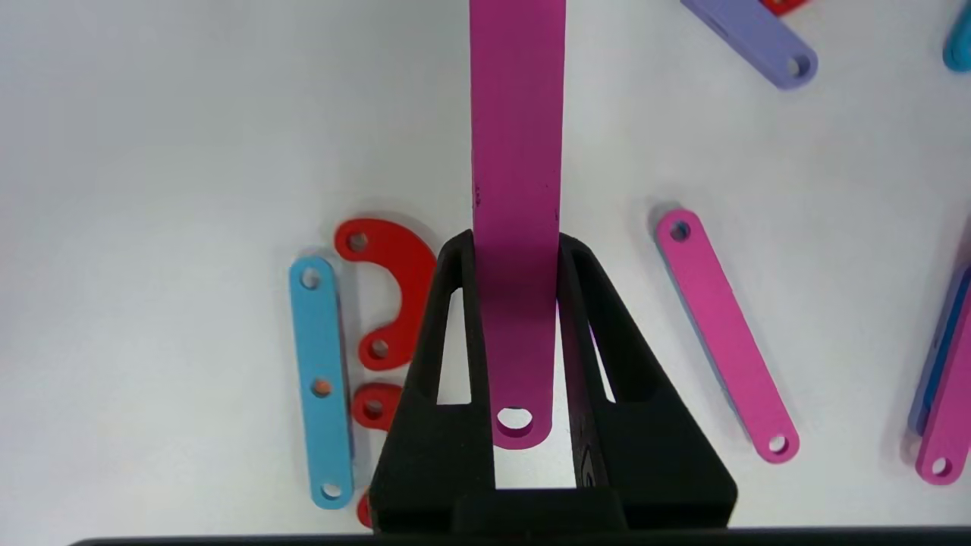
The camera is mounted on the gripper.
Check the length of the pink plastic strip located at column 692, row 264. [m] Just the number. -> 0.132
Not the length, the width: how wide is the pink plastic strip located at column 692, row 264? [m] Just the number. -> 0.021
Camera-to-pink plastic strip located at column 692, row 264 range? [m] Just the number. -> 0.221
